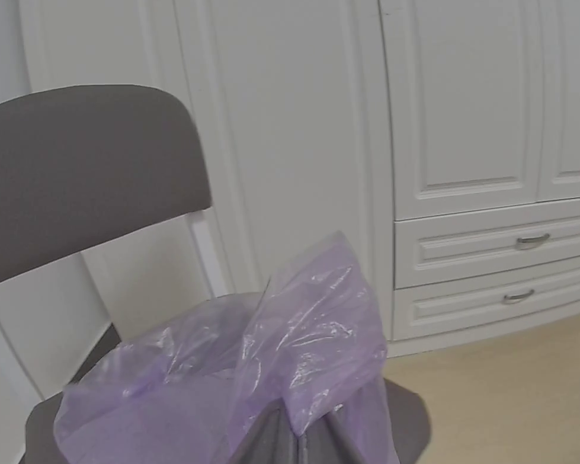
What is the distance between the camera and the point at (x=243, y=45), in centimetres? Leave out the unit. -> 55.1
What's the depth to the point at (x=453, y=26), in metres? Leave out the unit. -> 0.522
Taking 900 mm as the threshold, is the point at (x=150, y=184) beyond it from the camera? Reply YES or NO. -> NO
